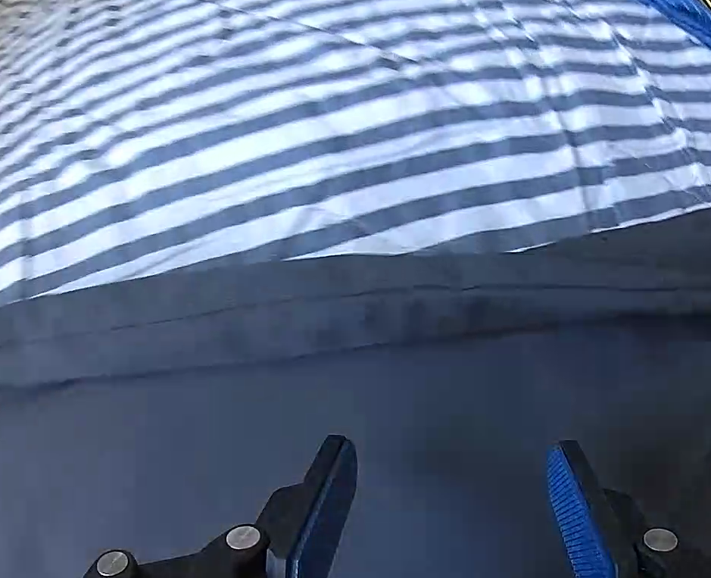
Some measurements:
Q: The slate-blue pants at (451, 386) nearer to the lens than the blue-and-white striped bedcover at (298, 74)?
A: Yes.
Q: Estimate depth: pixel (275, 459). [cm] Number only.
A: 17.1
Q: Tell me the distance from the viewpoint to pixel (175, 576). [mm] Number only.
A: 69
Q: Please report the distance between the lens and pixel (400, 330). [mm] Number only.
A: 177
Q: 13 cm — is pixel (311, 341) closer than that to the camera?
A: No.
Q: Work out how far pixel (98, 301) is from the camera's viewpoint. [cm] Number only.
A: 19.8
